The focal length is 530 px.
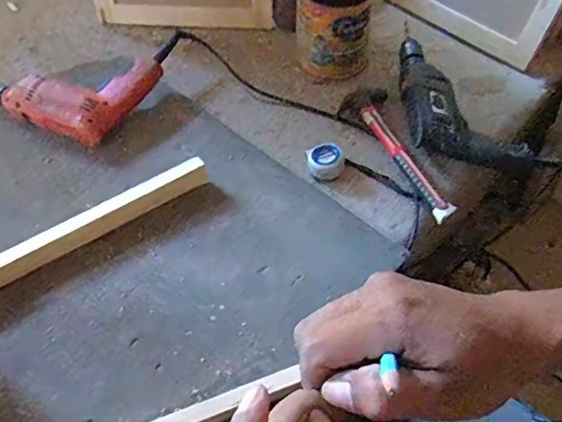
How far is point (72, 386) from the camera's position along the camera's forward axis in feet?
1.96

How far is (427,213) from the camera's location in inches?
29.88

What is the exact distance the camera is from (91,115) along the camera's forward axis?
0.80m

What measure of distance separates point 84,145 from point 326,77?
406mm

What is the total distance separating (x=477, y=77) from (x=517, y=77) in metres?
0.07

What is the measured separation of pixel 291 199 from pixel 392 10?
21.11 inches

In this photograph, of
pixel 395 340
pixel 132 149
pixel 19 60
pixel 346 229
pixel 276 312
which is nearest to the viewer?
pixel 395 340

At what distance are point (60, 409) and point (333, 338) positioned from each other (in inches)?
18.00

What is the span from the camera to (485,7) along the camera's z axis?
1403 mm

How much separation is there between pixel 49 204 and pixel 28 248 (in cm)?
10.1

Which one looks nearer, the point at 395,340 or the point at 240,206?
the point at 395,340

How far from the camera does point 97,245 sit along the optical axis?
28.05 inches

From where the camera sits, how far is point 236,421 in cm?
19.8

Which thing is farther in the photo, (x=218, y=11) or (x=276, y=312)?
(x=218, y=11)

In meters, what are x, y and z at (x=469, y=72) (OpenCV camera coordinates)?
(0.348, -0.255, 0.955)

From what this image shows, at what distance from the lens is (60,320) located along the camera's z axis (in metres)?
0.65

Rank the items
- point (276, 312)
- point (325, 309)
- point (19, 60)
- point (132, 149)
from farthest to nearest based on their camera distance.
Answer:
point (19, 60) > point (132, 149) > point (276, 312) > point (325, 309)

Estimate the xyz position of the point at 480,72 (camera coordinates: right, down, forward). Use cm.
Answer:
(36.5, -25.2, 94.1)

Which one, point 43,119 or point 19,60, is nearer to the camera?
point 43,119

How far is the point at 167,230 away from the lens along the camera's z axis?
28.58 inches

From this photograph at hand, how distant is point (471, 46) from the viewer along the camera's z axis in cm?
98.7

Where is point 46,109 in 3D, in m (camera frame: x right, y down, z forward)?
(-0.343, -0.149, 0.800)

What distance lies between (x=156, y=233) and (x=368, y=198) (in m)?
0.30
